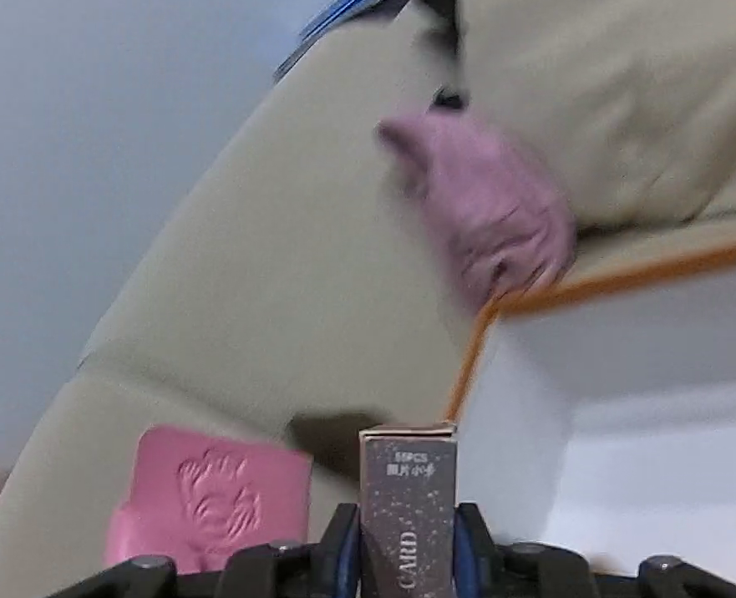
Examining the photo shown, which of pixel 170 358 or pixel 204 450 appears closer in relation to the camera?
pixel 204 450

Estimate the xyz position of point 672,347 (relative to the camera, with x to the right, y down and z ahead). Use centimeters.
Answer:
(17.8, 2.6, 33.5)

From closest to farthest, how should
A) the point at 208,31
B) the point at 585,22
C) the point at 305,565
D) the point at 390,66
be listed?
the point at 305,565 → the point at 585,22 → the point at 390,66 → the point at 208,31

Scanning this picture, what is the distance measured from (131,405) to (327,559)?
1.314 ft

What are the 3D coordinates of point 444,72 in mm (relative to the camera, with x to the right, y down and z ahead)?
(88, -276, 719)

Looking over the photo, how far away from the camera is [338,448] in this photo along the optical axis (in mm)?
447

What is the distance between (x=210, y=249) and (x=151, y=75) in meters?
0.358

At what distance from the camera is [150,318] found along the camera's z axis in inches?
19.55

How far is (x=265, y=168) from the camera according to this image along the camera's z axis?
0.592 m

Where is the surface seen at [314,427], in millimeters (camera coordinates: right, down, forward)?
(-40, 94, 456)

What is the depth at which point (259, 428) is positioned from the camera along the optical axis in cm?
46.3

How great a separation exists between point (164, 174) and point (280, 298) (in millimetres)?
308

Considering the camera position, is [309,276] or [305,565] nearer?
[305,565]

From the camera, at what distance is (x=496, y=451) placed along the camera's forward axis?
13.90 inches

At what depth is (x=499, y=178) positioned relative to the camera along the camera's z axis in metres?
0.516

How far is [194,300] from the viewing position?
506 millimetres

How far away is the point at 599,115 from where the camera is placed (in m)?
0.468

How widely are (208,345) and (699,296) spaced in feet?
1.171

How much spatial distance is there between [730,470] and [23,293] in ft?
2.064

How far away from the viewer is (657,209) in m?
0.461

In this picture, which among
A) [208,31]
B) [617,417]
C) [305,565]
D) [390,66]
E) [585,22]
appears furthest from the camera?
[208,31]

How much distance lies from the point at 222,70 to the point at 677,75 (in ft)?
2.017

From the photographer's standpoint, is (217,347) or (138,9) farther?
(138,9)
